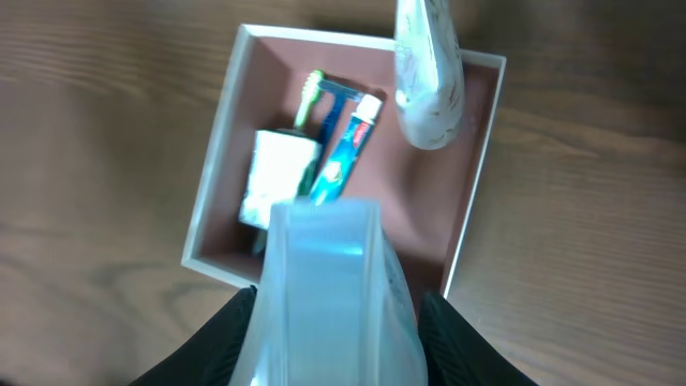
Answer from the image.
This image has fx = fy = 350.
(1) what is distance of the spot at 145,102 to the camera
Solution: 398 millimeters
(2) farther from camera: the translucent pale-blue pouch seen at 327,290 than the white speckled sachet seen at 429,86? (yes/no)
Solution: No
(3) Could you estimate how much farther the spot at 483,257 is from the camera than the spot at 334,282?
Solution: 205 millimeters
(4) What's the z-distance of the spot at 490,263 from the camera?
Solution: 291 millimeters
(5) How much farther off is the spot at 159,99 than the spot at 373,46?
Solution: 150 millimeters
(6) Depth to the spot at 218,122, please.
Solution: 264 millimeters
